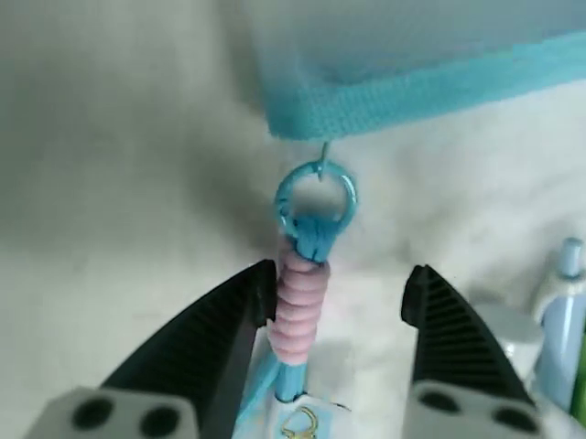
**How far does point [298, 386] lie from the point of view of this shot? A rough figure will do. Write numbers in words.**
One hundred sixty-five millimetres

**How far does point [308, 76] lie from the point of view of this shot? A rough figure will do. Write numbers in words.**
One hundred twenty-six millimetres

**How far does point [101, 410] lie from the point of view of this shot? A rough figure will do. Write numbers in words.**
Seventy-five millimetres

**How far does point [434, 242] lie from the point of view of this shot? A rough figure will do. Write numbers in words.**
One hundred forty-seven millimetres

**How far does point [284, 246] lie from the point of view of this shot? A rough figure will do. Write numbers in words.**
One hundred forty-three millimetres

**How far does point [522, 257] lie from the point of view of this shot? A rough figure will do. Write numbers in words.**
One hundred fifty millimetres

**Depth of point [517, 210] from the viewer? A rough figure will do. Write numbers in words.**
One hundred forty-two millimetres

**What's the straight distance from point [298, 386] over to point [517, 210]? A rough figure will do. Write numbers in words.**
One hundred five millimetres

